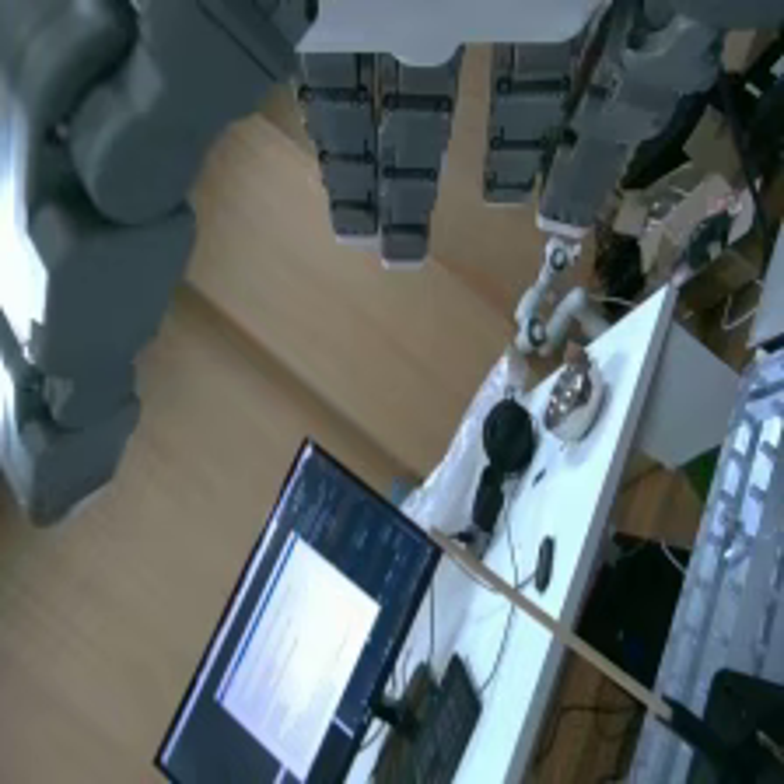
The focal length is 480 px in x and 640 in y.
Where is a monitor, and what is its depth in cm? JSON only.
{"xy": [292, 673], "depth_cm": 90.7}
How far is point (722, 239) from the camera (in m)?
1.799
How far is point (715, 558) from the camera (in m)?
0.318
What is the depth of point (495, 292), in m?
3.153
